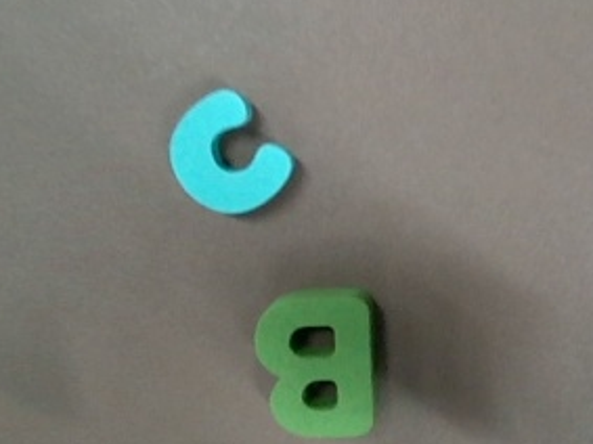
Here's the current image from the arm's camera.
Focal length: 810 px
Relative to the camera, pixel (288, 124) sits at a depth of 176 mm.
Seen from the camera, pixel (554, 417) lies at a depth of 177 mm.
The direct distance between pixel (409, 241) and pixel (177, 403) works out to 64 mm.
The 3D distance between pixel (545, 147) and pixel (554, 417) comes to 61 mm.
